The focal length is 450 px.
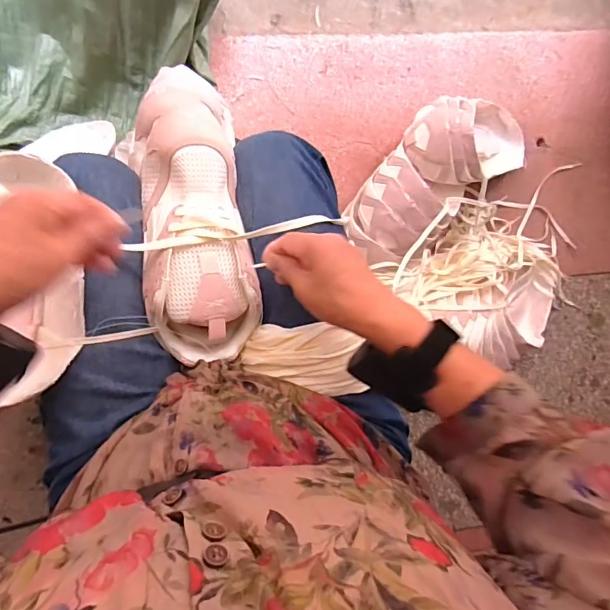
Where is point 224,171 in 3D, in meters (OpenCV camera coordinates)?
(-0.077, -0.127, 0.424)

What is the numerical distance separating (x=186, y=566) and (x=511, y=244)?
3.014ft

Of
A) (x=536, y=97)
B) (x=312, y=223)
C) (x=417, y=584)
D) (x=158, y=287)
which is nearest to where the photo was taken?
(x=417, y=584)

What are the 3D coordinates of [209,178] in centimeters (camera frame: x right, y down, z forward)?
(-8.9, -11.7, 41.4)

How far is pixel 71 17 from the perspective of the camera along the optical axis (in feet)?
2.314

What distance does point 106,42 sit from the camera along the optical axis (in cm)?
71.8

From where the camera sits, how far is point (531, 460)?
282 mm

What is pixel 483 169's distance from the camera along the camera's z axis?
2.611 ft

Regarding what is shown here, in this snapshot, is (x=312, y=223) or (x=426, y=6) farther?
(x=426, y=6)

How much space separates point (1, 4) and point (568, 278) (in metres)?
1.168

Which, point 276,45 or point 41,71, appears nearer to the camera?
point 41,71

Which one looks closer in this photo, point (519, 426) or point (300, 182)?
point (519, 426)

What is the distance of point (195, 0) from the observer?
0.685m

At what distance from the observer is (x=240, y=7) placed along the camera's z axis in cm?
85.2

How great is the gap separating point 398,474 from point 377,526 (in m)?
0.181

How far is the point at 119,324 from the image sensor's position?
1.332 ft

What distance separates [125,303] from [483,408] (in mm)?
314

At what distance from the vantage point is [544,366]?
98.0 cm

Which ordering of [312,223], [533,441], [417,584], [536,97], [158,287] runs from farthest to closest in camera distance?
1. [536,97]
2. [312,223]
3. [158,287]
4. [533,441]
5. [417,584]

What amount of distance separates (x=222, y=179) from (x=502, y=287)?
61.9cm

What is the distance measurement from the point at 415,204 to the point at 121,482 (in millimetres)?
604

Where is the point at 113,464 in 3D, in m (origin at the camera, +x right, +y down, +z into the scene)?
(-0.148, 0.123, 0.345)

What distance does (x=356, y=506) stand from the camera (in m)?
0.233
